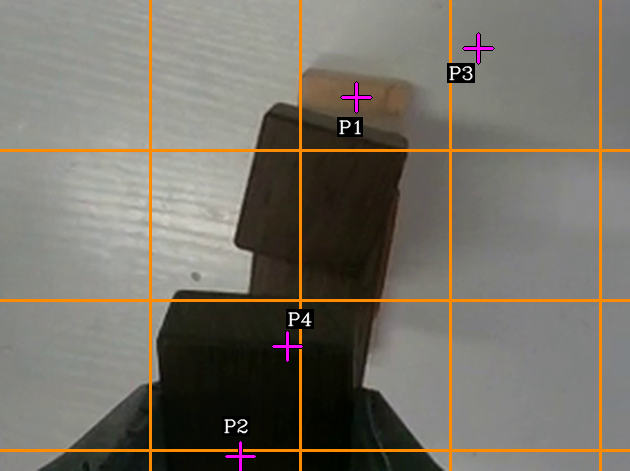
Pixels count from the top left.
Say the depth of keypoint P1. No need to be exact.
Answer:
0.25m or so.
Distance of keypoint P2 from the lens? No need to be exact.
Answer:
It's roughly 0.14m from the lens.
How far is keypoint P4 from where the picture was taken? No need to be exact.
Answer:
It's 0.13m away.
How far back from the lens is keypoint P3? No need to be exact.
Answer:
Estimated at 0.26m.
